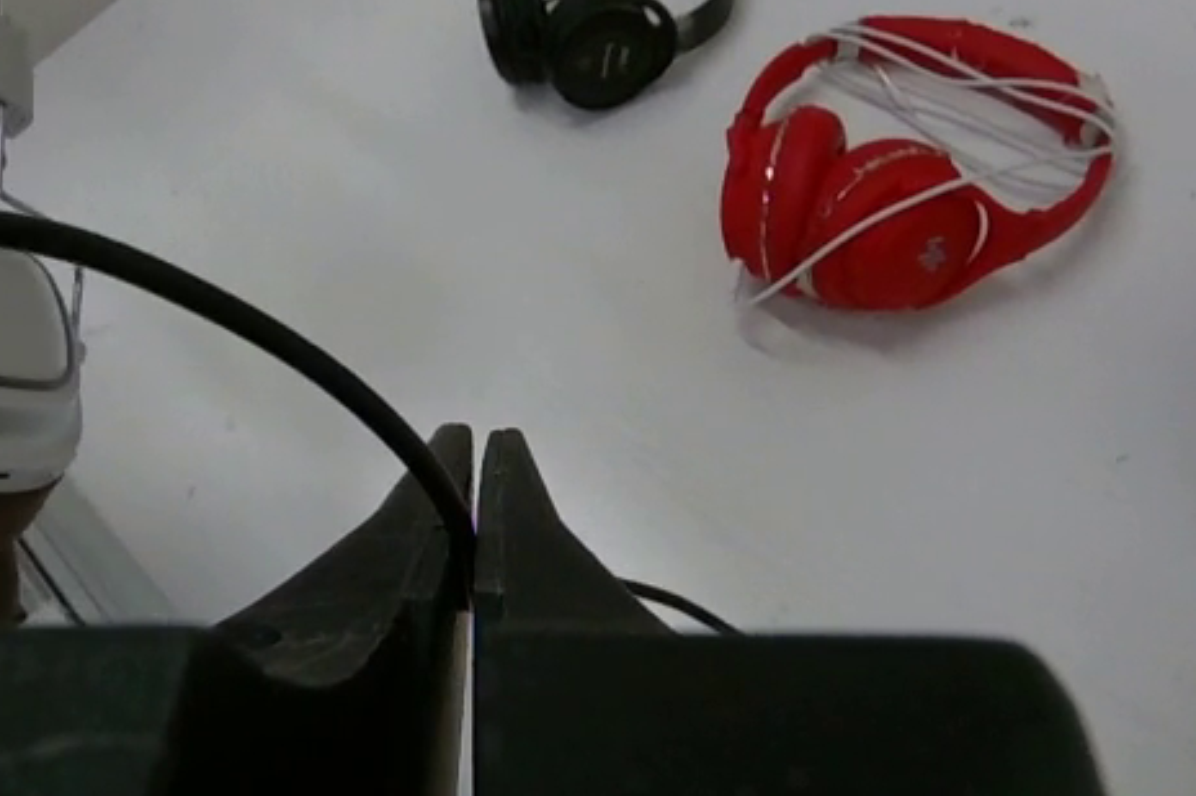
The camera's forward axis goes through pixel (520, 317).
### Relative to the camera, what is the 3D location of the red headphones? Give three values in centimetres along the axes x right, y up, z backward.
(15.5, 3.9, -44.5)

